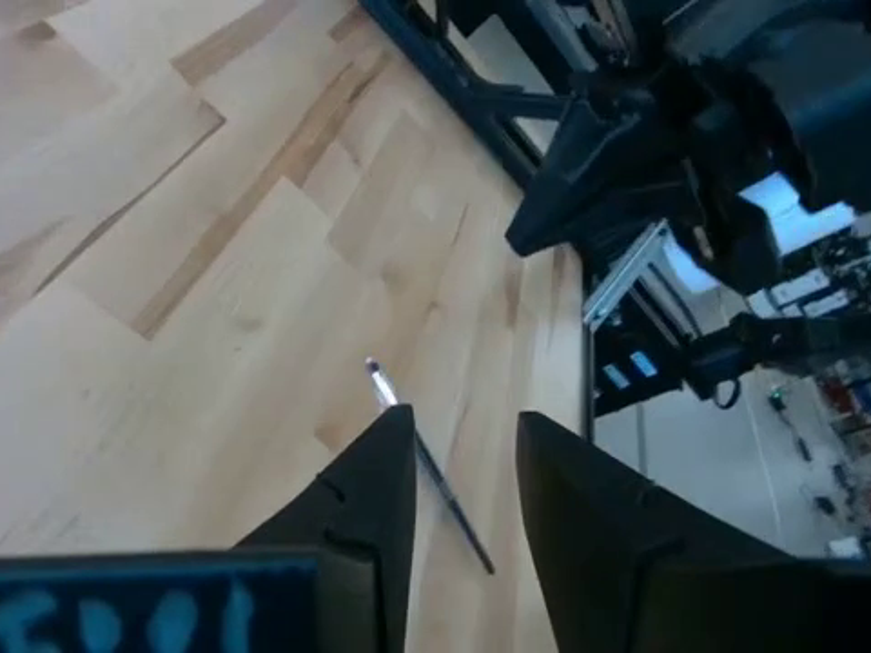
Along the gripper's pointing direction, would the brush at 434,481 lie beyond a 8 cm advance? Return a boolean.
true
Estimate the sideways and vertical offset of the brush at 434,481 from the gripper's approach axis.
left: 0.3 cm, down: 14.4 cm
